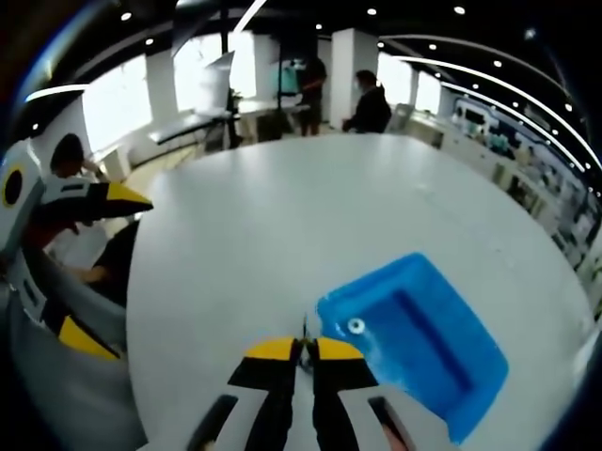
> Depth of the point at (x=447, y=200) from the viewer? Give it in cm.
The point at (x=447, y=200) sits about 37.4 cm away.
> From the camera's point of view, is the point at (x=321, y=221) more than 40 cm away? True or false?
false
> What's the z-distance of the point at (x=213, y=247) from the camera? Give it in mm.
The depth is 258 mm.
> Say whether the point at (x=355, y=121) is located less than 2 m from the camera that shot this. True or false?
true
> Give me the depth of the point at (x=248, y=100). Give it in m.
Estimated at 3.129 m.
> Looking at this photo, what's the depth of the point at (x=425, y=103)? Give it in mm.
That's 3723 mm.
